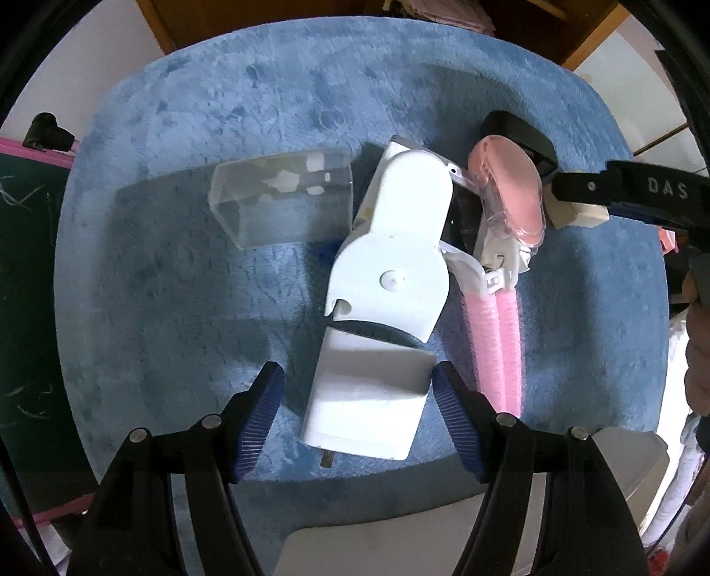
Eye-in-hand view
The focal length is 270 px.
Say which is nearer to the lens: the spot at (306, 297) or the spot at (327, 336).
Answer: The spot at (327, 336).
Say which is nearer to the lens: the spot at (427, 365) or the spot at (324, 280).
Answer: The spot at (427, 365).
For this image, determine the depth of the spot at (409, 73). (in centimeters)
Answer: 15.3 centimetres.
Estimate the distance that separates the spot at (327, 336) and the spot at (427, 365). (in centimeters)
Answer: 4.5 centimetres.
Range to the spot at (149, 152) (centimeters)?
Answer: 13.5 centimetres.
